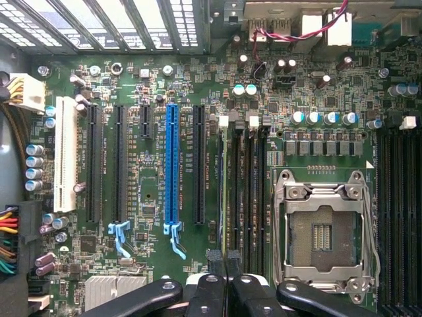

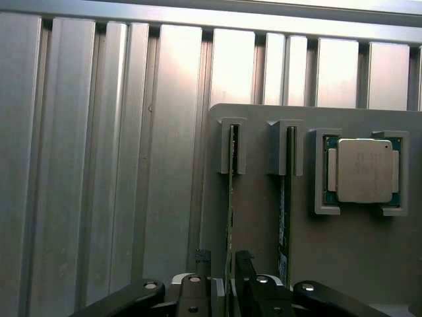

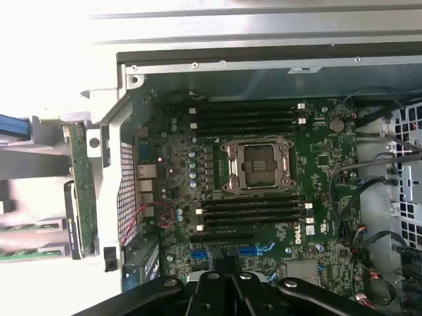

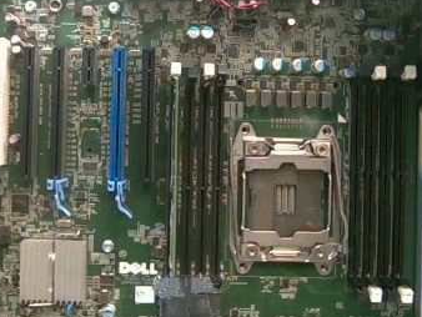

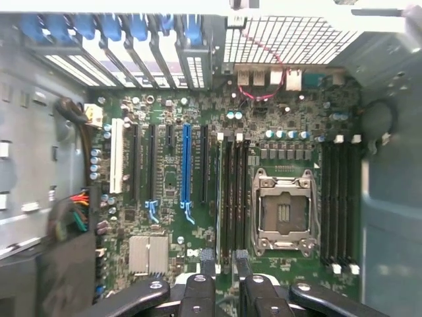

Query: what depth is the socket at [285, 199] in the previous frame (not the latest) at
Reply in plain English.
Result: 13.8 inches from the camera.
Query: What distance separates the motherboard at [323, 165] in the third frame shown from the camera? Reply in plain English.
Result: About 14.4 inches from the camera.
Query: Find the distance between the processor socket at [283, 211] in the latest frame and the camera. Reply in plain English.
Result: It's about 12.1 inches away.
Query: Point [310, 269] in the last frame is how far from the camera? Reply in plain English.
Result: Estimated at 12.1 inches.
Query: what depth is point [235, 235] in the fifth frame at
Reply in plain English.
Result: Its depth is about 12.0 inches.
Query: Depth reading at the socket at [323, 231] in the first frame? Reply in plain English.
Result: 7.9 inches, roughly.
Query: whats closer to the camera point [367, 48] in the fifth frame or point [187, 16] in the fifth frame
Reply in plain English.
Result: Point [187, 16] in the fifth frame, I think.
